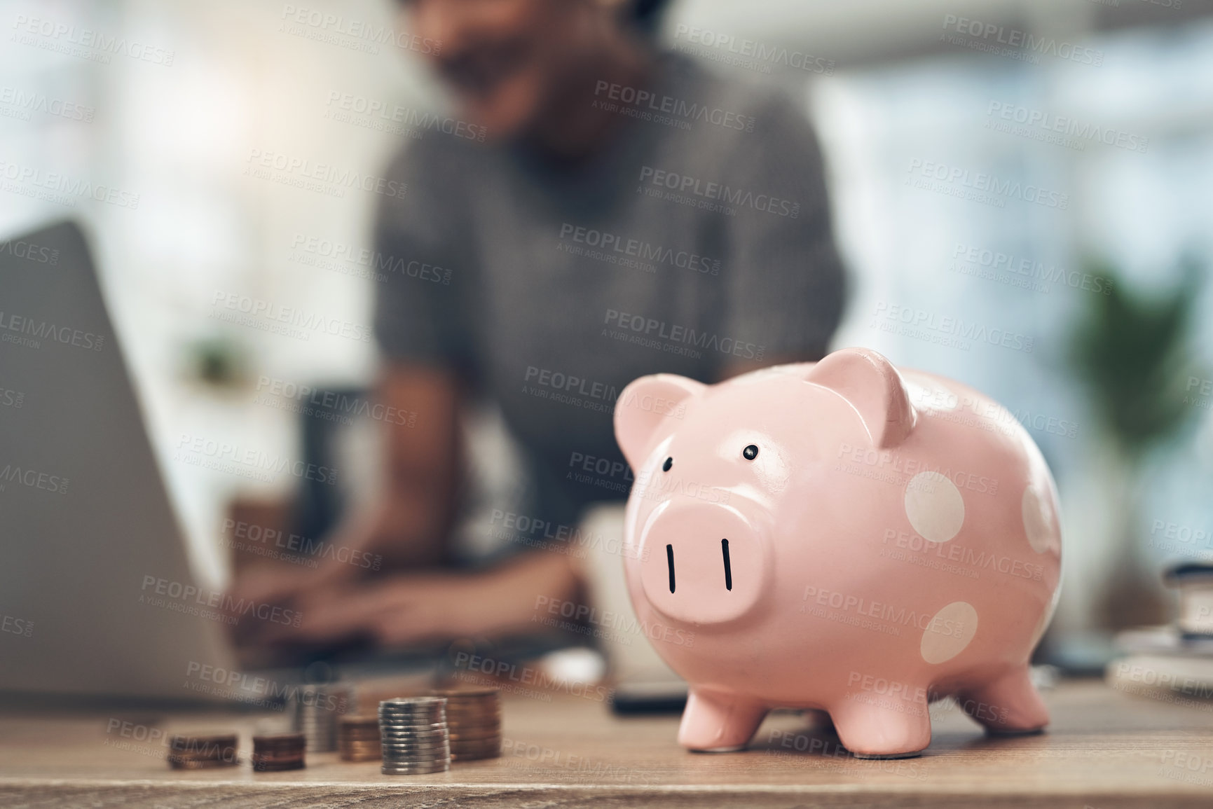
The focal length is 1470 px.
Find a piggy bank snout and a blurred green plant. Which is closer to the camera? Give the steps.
Piggy bank snout: pixel (703, 563), depth ≈ 51.7 cm
Blurred green plant: pixel (1136, 415), depth ≈ 223.6 cm
Comparison: 51.7 < 223.6
Closer to the camera: piggy bank snout
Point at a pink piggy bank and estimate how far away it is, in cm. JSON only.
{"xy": [841, 548], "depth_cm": 51.2}
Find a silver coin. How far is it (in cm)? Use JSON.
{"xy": [414, 725], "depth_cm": 51.4}
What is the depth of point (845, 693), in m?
0.53
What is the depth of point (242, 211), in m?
2.91
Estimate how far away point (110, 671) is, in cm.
68.2
